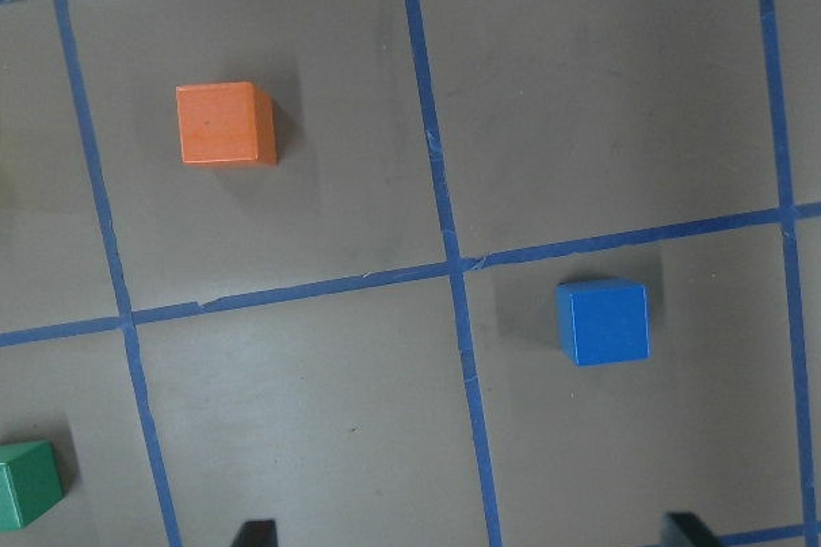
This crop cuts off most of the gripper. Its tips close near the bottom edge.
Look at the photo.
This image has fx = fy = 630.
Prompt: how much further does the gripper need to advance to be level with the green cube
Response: 0.273 m

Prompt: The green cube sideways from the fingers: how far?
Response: Left by 0.294 m

